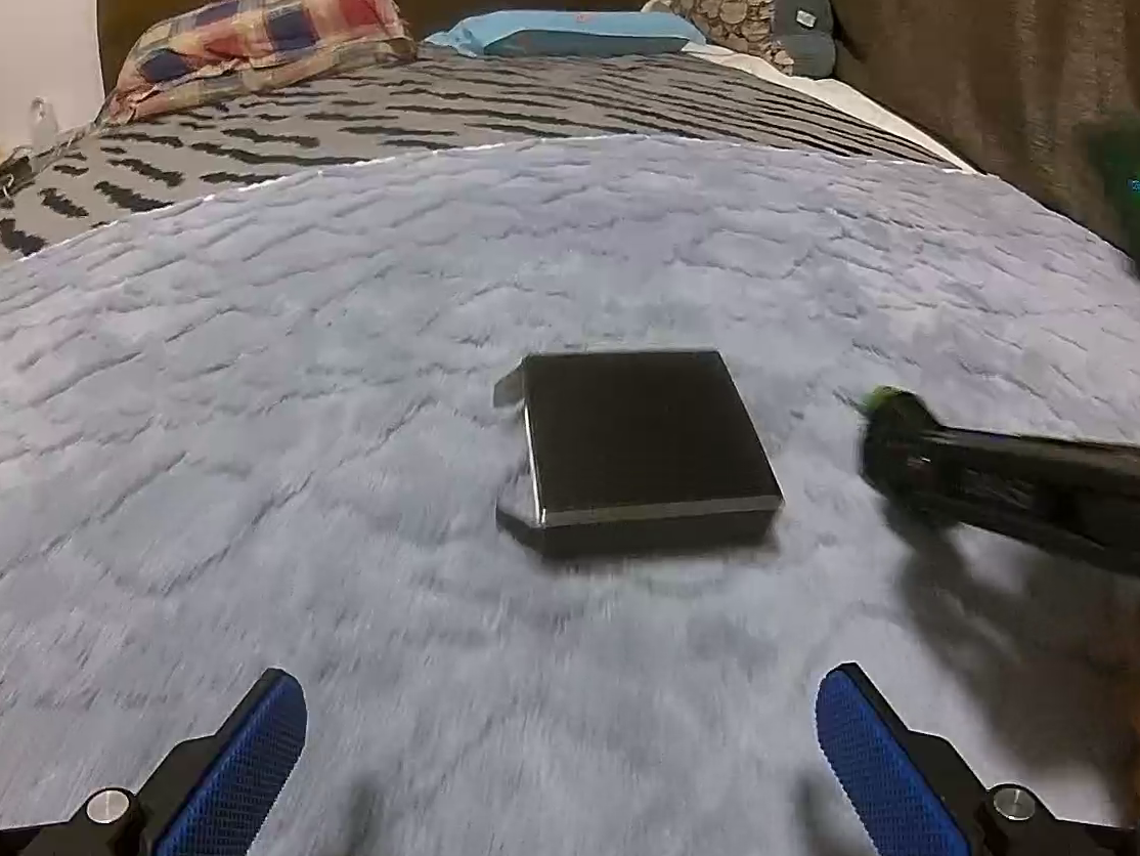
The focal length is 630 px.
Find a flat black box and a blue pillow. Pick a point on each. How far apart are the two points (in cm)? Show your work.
Flat black box: pixel (645, 442), depth ≈ 18.5 cm
Blue pillow: pixel (564, 32), depth ≈ 105.5 cm
Offset in the image plane ≈ 94.8 cm
Depth offset = 105.5 - 18.5 = 87.0 cm
Straight-line distance = √(offset in the image plane² + depth offset²) = √(94.8² + 87.0²) = 128.7 cm
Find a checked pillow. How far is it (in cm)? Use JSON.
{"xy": [267, 32], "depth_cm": 89.3}
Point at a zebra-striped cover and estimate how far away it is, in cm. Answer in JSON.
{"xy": [410, 113], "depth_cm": 65.6}
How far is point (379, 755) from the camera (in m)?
0.14
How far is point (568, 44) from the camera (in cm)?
107.4
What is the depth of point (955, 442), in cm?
12.9
